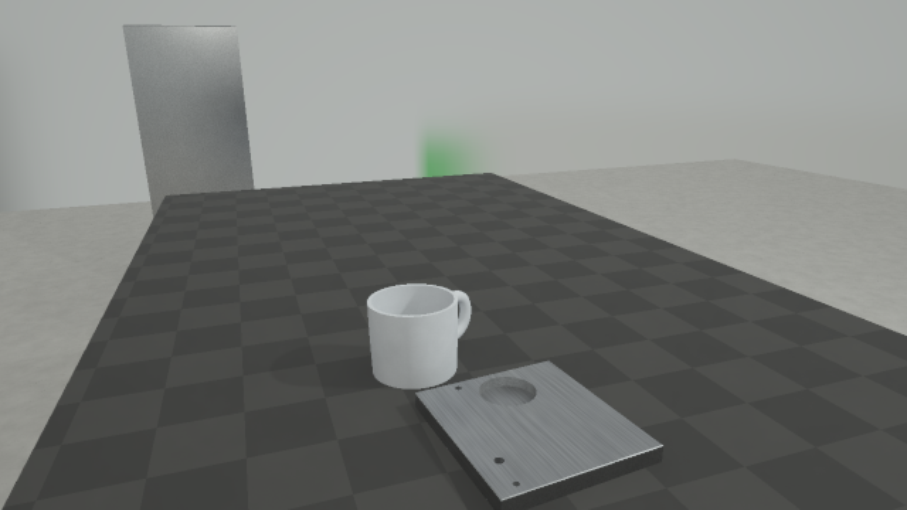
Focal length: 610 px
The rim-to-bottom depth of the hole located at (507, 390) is 0.8 cm.
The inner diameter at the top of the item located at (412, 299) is 6.5 cm.
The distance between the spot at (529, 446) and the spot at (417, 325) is 12.3 cm.
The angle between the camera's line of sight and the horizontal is 17°.
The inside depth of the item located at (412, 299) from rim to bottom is 5.5 cm.
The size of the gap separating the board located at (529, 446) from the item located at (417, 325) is 2.2 cm.
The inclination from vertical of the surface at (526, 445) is 90°.
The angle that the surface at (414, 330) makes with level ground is 89°.
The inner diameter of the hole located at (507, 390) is 4.1 cm.
